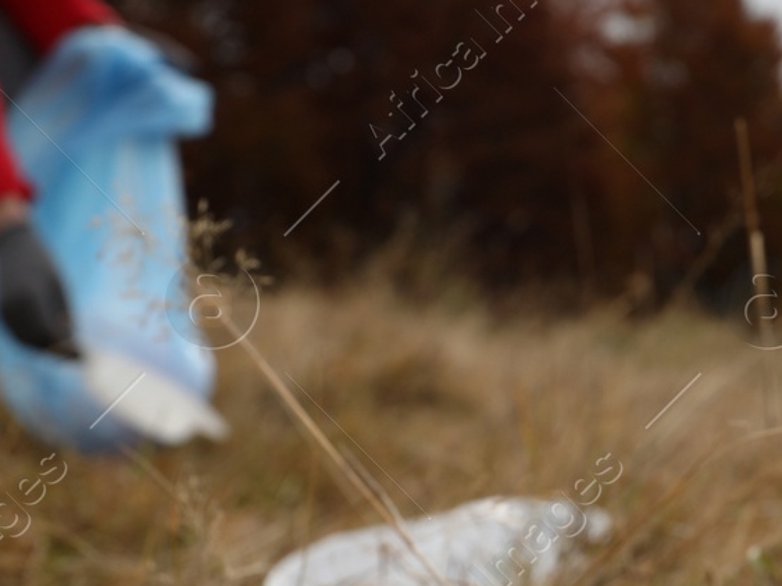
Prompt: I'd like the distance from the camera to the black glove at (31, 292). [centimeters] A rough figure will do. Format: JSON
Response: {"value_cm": 226}

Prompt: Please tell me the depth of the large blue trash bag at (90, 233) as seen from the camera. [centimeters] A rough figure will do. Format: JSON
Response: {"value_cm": 268}

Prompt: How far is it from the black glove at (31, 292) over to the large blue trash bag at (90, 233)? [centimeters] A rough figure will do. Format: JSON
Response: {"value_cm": 44}

